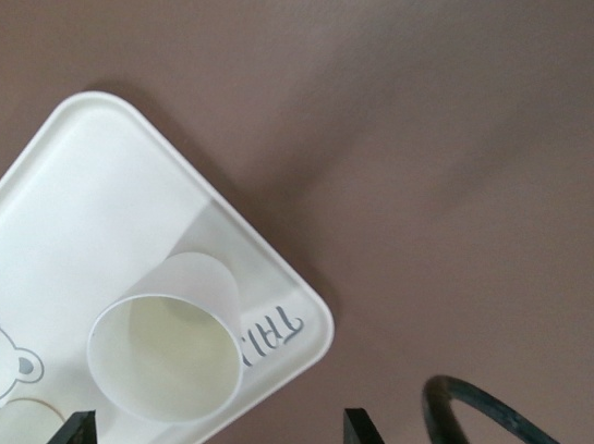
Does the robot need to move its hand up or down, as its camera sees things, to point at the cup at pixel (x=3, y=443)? Looks like down.
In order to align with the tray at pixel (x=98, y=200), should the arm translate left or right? I'd say left.
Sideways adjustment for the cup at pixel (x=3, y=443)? Maybe 15.0cm to the left.
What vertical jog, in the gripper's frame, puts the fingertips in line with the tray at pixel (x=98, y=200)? Move 8.7cm up.
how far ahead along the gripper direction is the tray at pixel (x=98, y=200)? It's 11.2cm.
